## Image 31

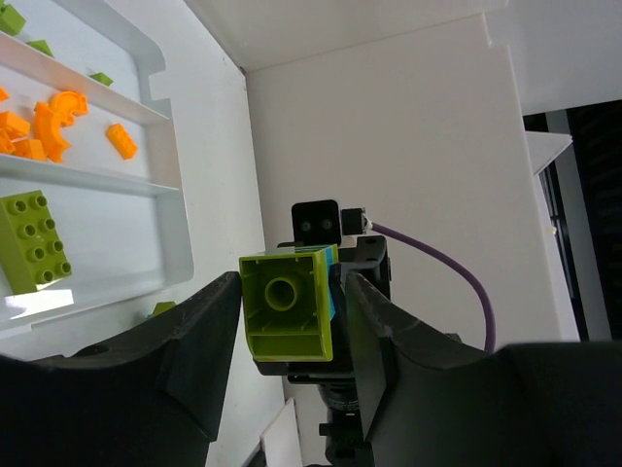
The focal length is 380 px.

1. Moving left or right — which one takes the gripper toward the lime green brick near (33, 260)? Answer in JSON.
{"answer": "left"}
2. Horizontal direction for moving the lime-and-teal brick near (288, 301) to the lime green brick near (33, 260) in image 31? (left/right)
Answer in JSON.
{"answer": "left"}
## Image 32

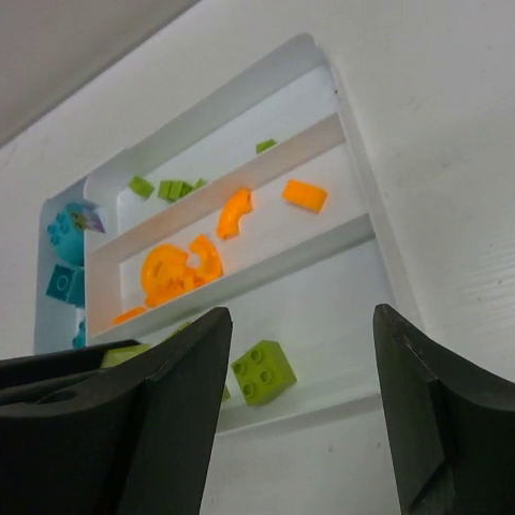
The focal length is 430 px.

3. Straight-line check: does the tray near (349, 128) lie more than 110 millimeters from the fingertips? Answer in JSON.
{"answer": true}
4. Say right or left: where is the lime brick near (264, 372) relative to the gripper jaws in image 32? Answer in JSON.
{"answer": "left"}
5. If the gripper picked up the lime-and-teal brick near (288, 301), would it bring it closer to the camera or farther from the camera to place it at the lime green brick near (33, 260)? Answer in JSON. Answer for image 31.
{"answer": "farther"}
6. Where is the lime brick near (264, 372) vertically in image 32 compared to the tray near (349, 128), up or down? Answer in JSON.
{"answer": "down"}
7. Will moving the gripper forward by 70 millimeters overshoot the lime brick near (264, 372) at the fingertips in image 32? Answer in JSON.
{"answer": true}
